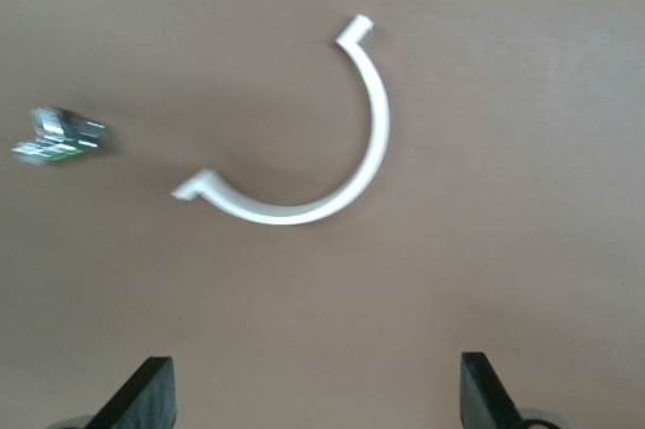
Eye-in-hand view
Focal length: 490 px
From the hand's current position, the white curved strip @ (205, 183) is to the left.
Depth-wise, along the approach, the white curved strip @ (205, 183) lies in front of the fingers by 22 cm.
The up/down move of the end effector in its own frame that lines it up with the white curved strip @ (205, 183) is 4 cm up.
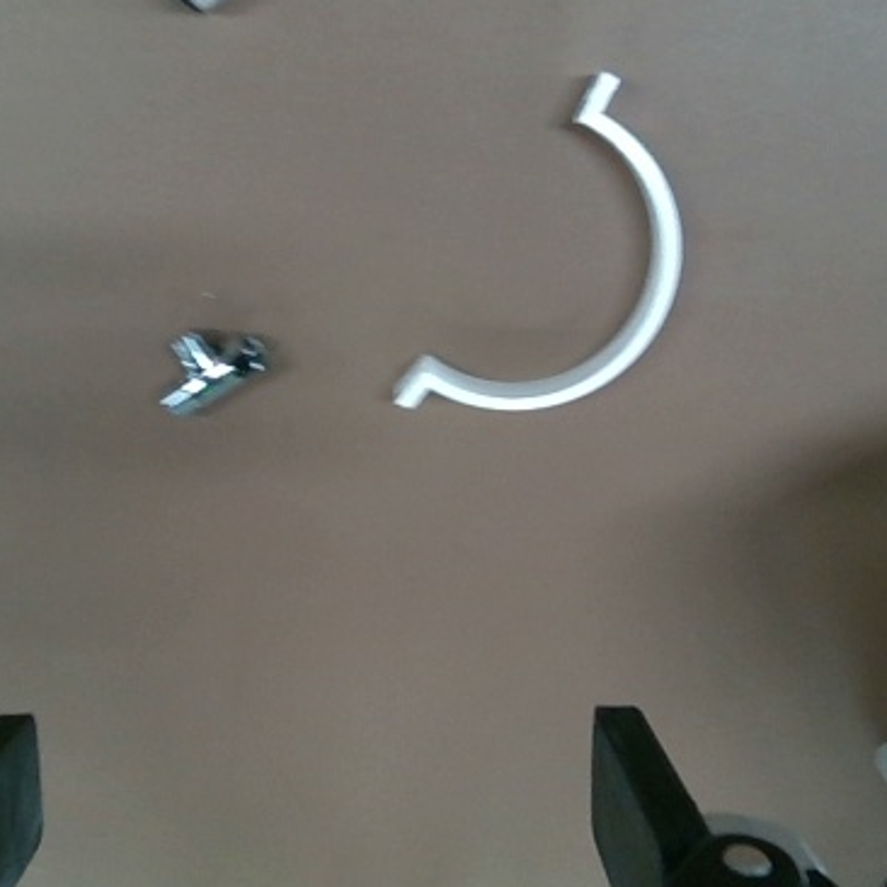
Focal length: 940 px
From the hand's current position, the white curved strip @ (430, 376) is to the right.
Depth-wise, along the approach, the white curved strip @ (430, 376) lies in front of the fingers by 33 cm.
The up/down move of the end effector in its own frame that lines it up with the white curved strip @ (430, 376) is 3 cm up.
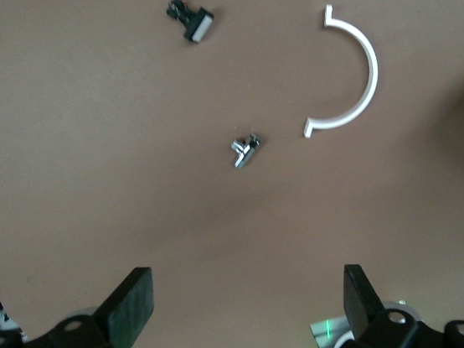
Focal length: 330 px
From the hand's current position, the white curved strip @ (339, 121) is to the right.
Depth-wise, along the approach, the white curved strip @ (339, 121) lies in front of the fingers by 35 cm.
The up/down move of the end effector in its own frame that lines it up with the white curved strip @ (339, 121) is 8 cm up.
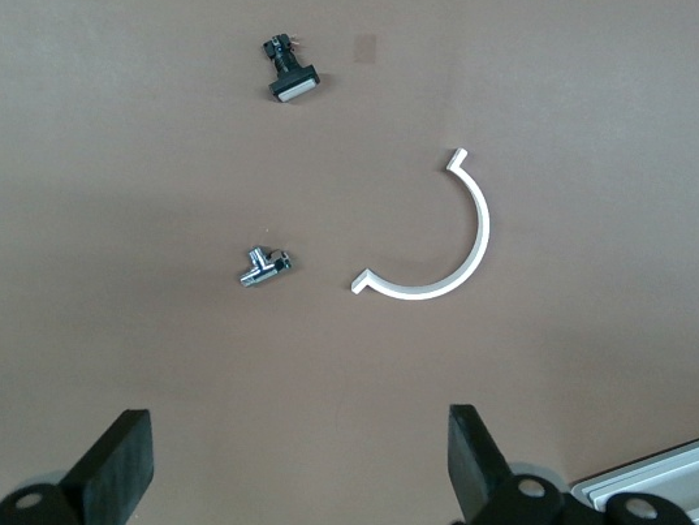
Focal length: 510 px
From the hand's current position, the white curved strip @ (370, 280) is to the right.
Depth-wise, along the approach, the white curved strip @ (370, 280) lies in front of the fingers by 39 cm.
